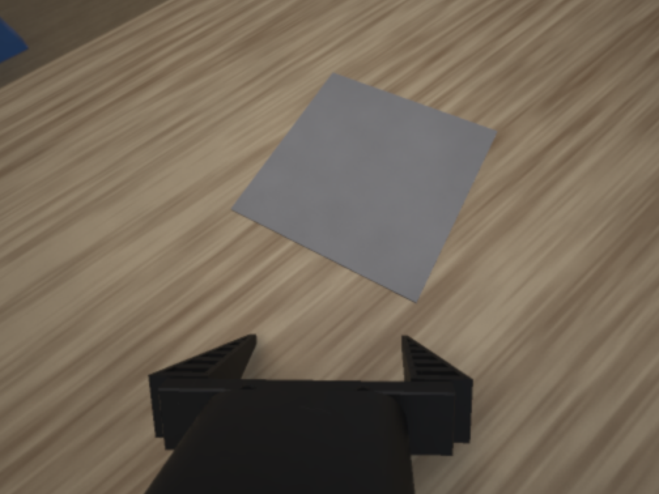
At what distance from the camera does the tile appear in cm? No need to be exact. Just the number.
19

I'm aiming for the tile: left or right from here?
right

In the wrist camera image, what side-to-side and up-down translation aligns the tool tip with point (x=590, y=90) in cm? No need to be exact.
14 right, 12 up

What's the left-right separation from the fingertips to point (x=264, y=293) in cm? No need to be exact.
3 left

To center the gripper on point (x=420, y=302), go left or right?
right

Approach-axis distance from fingertips to point (x=590, y=90), please. (in cm) No need to be exact. Just the number.
8

